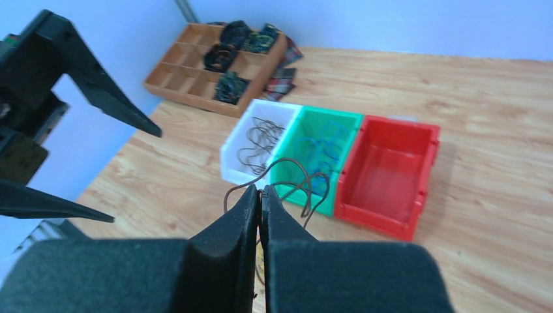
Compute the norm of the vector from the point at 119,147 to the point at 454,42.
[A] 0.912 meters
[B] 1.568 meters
A
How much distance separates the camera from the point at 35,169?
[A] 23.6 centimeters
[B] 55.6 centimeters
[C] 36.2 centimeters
A
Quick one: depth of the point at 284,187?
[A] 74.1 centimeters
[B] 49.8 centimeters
B
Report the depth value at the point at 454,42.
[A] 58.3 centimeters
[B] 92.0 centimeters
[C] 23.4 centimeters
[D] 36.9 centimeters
A
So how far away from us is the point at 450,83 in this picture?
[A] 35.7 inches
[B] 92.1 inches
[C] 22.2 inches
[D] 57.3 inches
C
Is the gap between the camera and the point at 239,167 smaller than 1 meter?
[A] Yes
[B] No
A
